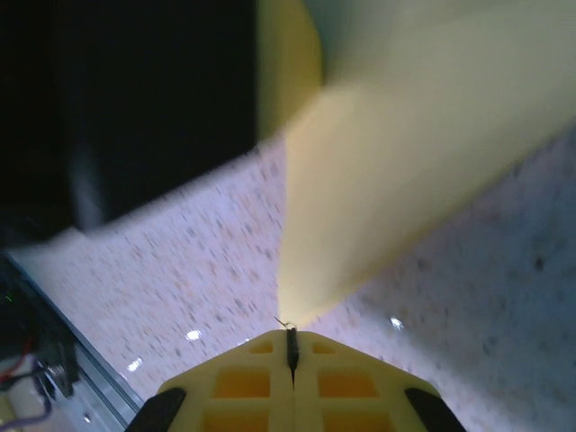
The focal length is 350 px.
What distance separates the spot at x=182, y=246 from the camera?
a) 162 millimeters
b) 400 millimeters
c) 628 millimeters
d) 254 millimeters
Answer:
a
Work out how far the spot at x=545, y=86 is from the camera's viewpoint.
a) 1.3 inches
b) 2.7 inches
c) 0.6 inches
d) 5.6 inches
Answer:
b
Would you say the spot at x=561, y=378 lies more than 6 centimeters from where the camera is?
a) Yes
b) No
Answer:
a
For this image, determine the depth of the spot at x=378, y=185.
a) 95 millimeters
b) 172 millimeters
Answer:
a
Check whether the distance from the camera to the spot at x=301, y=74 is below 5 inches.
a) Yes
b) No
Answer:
a
